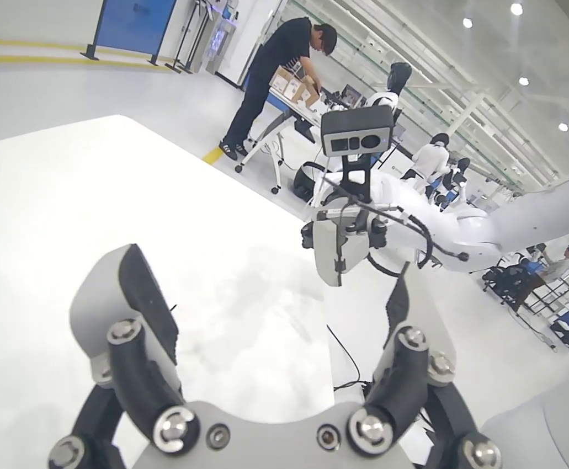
Say the depth of point (285, 53). Report lengths in feet.
Answer:
About 7.2 feet.
please estimate depth for point (341, 296)
Report lengths in feet.
Answer:
6.3 feet from the camera.
So how far away from us is point (385, 365) in this picture in feet?
Answer:
Roughly 0.3 feet.
depth of point (225, 86) relative to point (153, 336), how much more
Report lengths in feet.
Answer:
15.8 feet, approximately.
What depth does the camera see point (115, 204) at in feet?
Answer:
I'd estimate 1.3 feet.
Under 4.9 feet from the camera, point (511, 6)?
Answer:
No
